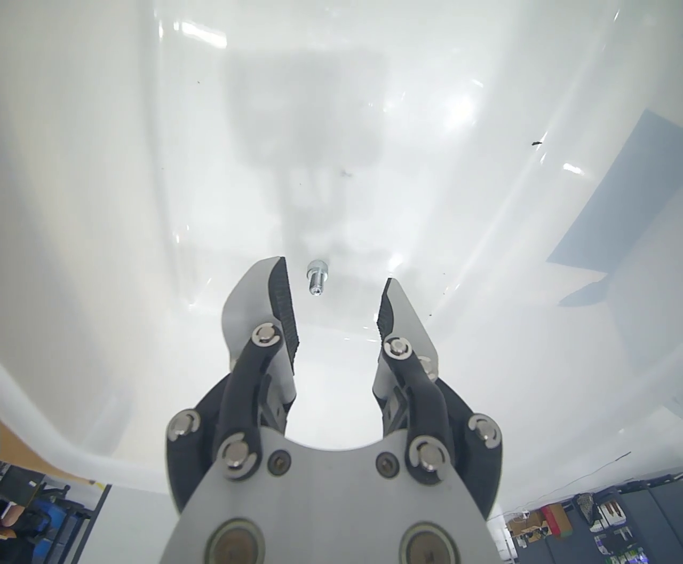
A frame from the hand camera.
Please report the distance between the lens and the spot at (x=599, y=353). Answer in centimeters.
It's 23.3 centimeters away.

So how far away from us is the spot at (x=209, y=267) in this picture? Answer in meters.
Roughly 0.151 meters.

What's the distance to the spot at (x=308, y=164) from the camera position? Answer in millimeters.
Somewhere near 118 millimeters.

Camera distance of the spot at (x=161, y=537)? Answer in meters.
0.538 meters, roughly.

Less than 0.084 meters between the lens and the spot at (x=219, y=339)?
No.

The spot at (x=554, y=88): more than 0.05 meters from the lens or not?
Yes.

